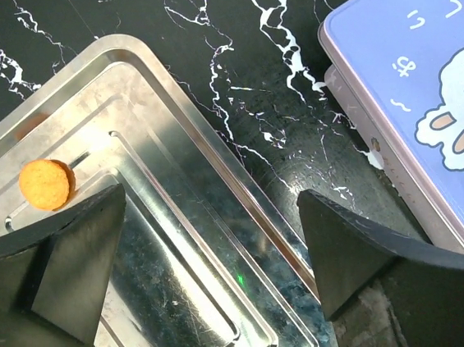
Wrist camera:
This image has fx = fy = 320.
Lateral offset, tool tip to the round cookie? No need to be exact.
Answer: Left 6 inches.
Lateral offset, tool tip to the tin lid? No need to be exact.
Answer: Right 5 inches.
What is the current distance between the fingertips and the tray near [208, 258]? No need to be exact.
Answer: Around 5 inches.
From the tips of the fingers, how far forward along the approach axis is the round cookie? No need to be exact.
Answer: Around 3 inches.
